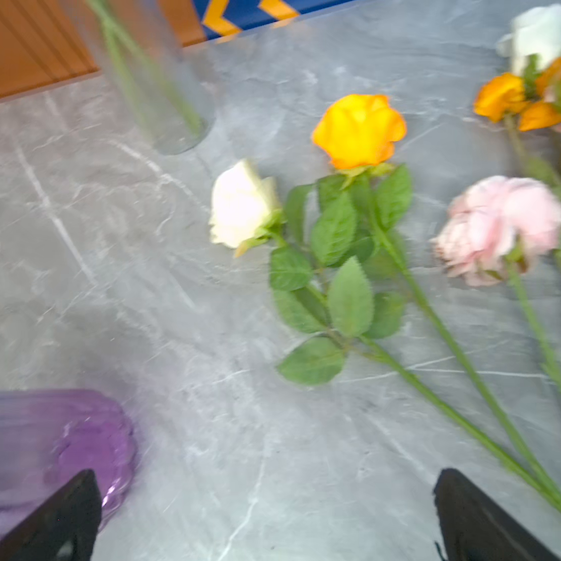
Which way to the pink ruffled flower at (508, 210) from the tool tip, left or right? Right.
Does the orange bloom at (360, 127) lie closer than 0.4 metres to the tips of the claw? True or false? True.
Shift needed to aim at the vase at (132, 45), excluding any forward motion? Left: 0.118 metres / up: 0.136 metres.
Does the stem at (447, 410) lie on the left-hand or right-hand side of the gripper? Right.
Along the tool's pointing axis, how far past the tip is the stem at (447, 410)? 0.105 metres.
From the wrist camera's point of view, how high or low is the pink ruffled flower at (508, 210) relative to the gripper's aim? Up: 0.033 metres.
